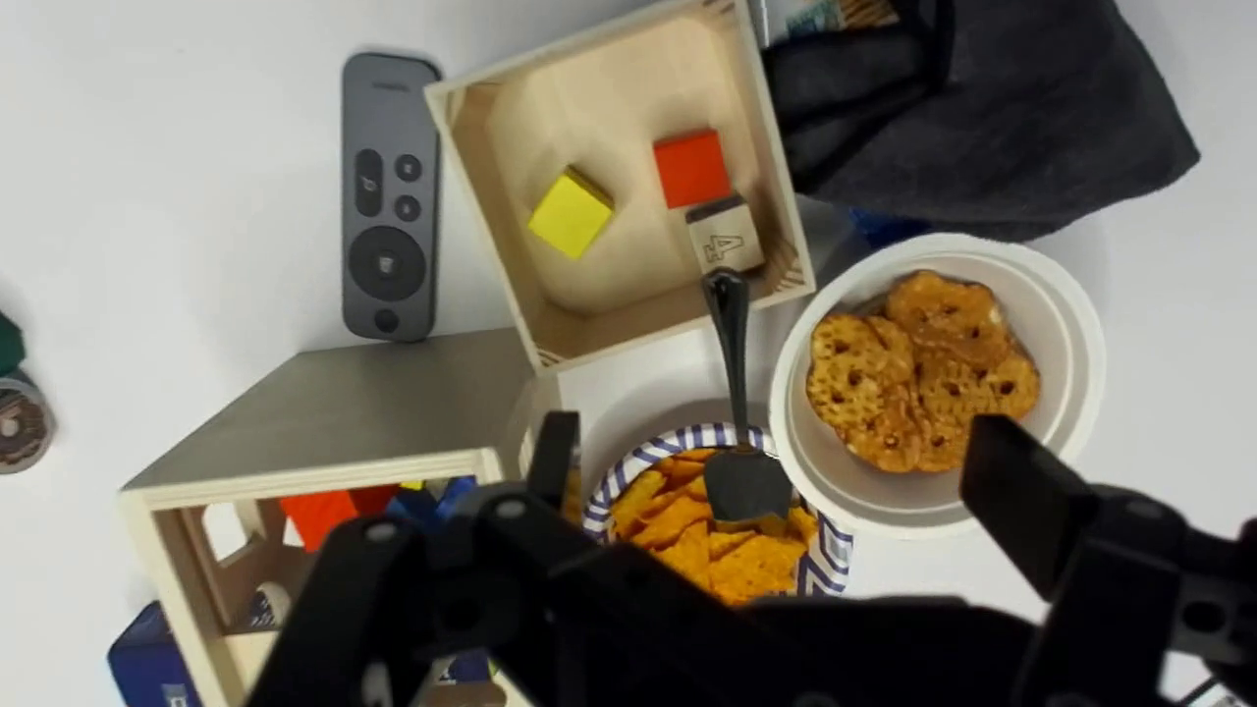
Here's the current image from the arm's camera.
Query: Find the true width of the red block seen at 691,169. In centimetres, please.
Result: Approximately 3.0 cm.
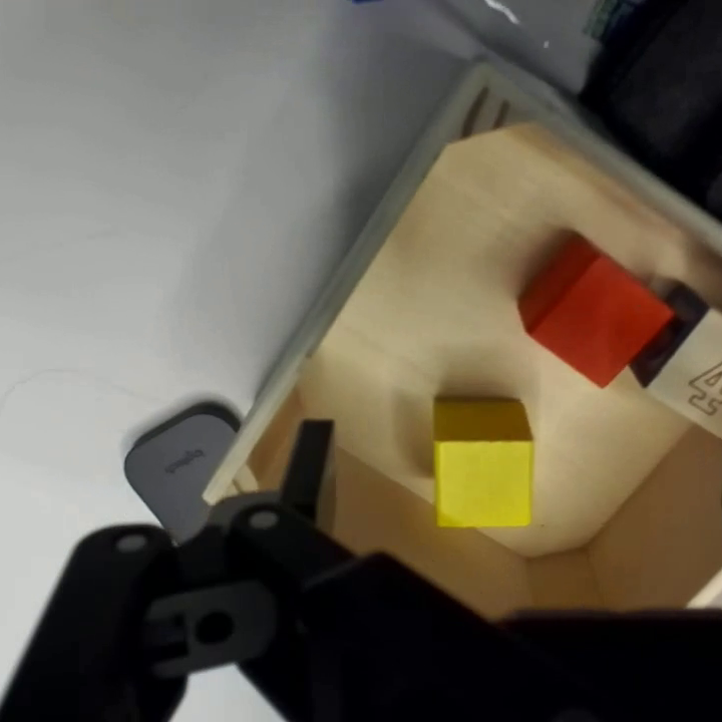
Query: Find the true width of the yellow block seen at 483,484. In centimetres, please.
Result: Approximately 3.0 cm.
